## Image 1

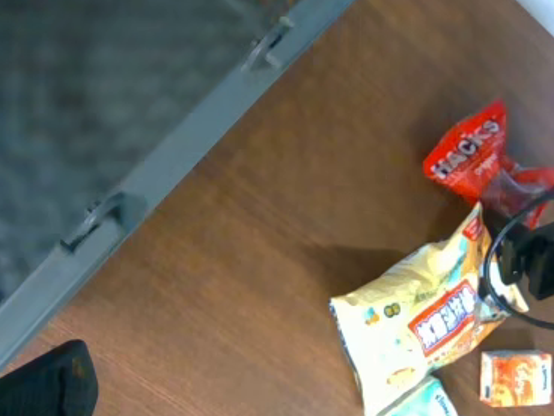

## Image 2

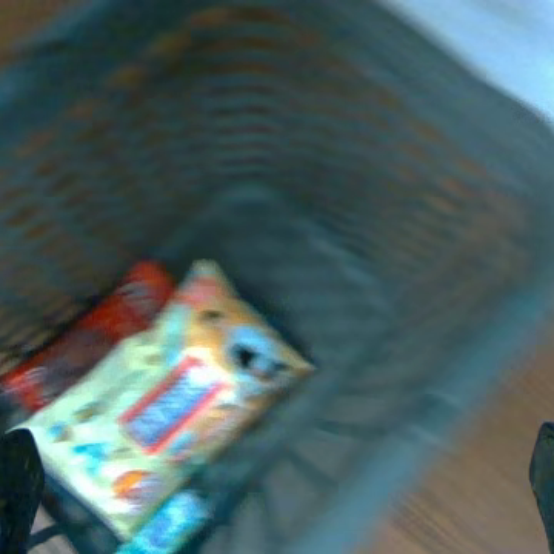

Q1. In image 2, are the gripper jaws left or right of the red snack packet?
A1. Right

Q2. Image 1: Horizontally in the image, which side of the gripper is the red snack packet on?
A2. Right

